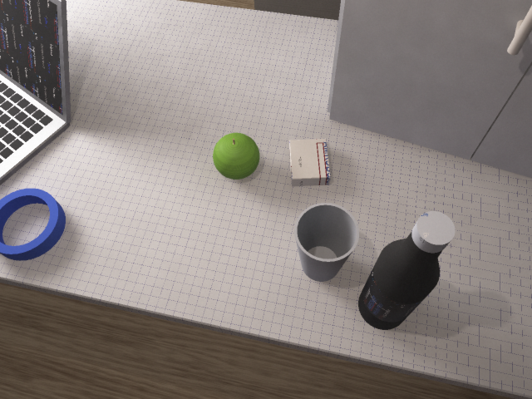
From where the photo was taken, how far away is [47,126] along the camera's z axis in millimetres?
711

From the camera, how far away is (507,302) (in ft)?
1.861

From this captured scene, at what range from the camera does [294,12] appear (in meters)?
1.911

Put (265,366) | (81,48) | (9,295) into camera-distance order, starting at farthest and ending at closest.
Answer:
(9,295)
(265,366)
(81,48)

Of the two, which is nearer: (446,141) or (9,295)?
(446,141)

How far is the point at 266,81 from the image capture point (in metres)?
0.753

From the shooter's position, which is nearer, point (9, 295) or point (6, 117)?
point (6, 117)

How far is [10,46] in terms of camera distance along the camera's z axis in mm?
710

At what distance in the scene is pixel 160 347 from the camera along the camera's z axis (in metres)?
1.326

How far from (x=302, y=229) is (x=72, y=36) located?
1.900ft

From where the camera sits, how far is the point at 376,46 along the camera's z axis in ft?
1.825

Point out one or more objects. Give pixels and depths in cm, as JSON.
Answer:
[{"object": "cup", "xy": [325, 239], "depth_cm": 59.2}, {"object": "bottle", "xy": [406, 272], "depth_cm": 41.7}]

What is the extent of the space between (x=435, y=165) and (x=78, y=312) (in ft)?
3.776

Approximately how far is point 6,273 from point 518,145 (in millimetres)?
698

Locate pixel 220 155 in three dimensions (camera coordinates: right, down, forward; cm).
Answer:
(-6.1, -6.0, 62.3)

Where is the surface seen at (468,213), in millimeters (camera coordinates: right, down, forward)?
(276, 19, 627)

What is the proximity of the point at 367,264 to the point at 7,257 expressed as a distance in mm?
480

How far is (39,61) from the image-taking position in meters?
0.681
